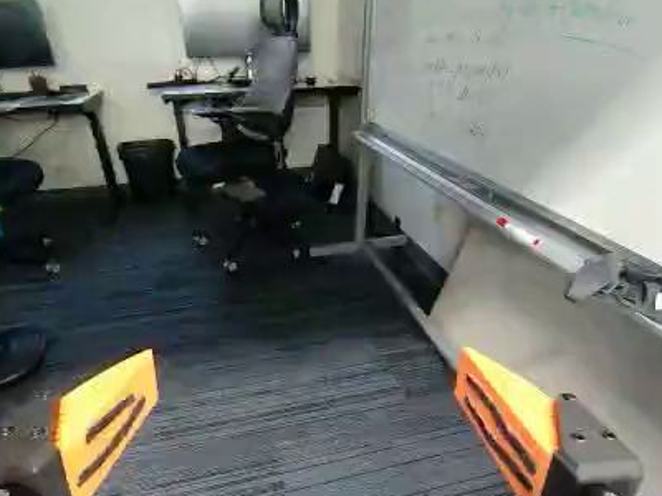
(1) distance from camera to the bin at pixel (148,169) in m? A rough figure will do. Number only.
Solution: 2.7
(2) Would you say the whiteboard at pixel (616,40) sits under 0.5 meters away from the camera?
Solution: No
(3) Has point (590,66) got more than 1.1 meters of space between it and the camera?
Solution: No
